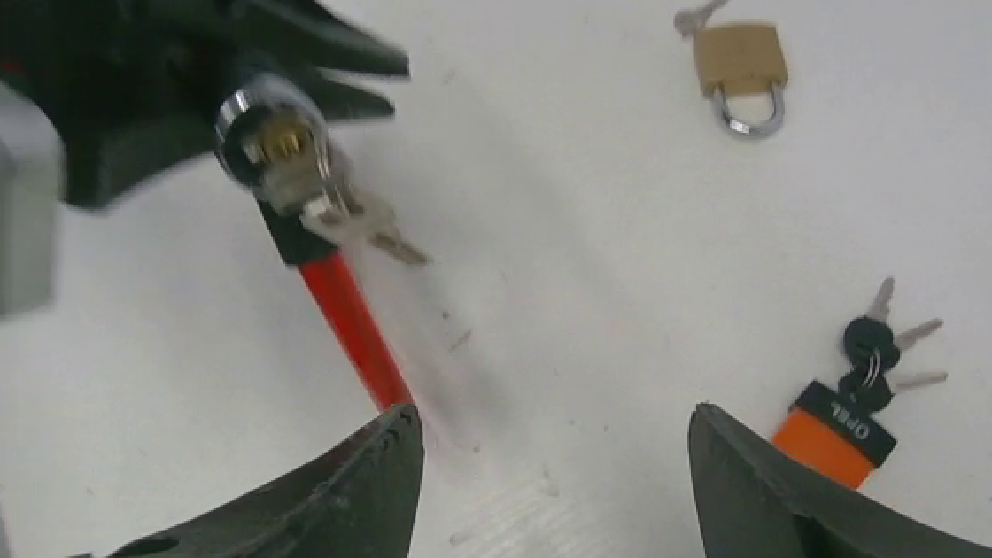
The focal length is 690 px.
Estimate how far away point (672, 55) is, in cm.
41.2
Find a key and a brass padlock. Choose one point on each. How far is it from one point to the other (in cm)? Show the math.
Key: pixel (689, 22), depth ≈ 42.0 cm
Brass padlock: pixel (741, 59), depth ≈ 39.0 cm
Gap across the image ≈ 4.2 cm
Depth gap = 42.0 - 39.0 = 3.0 cm
Straight-line distance = √(gap across the image² + depth gap²) = √(4.2² + 3.0²) = 5.2 cm
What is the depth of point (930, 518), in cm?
31.3
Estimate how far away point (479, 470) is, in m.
0.327
